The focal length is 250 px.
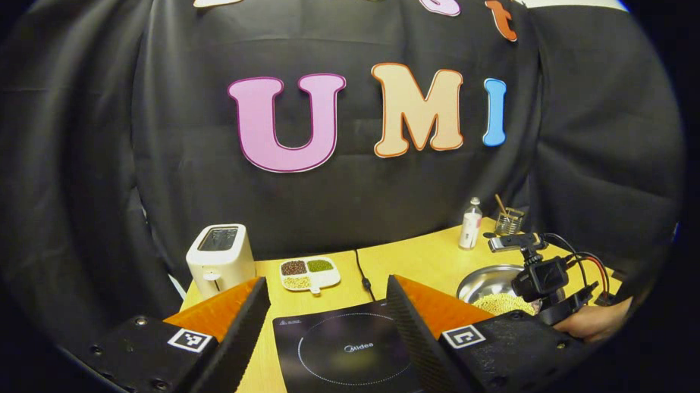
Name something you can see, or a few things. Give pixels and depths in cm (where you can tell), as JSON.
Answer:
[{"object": "white toaster", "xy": [221, 257], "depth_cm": 43.2}, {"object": "cooktop", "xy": [347, 356]}, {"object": "pot", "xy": [491, 288]}]

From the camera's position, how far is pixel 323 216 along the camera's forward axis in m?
0.69

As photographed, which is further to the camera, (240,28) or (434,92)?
(434,92)

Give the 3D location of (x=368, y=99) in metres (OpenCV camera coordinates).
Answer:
(0.054, -0.293, 0.601)

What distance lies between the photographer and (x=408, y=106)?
624mm

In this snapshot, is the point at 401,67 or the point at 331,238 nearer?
the point at 401,67

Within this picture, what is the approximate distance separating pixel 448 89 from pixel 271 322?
85.7cm

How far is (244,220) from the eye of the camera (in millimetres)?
633

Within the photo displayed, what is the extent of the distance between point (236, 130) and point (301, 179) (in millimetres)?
226

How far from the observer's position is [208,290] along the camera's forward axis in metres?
0.42

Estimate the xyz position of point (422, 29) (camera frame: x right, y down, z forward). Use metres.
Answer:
(0.251, -0.582, 0.562)

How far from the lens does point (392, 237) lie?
792 mm

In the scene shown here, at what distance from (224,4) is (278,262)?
0.88m

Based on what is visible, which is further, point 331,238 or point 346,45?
point 331,238

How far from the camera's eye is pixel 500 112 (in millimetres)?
750

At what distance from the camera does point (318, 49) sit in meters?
0.52

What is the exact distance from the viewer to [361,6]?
492 mm

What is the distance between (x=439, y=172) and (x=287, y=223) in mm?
509
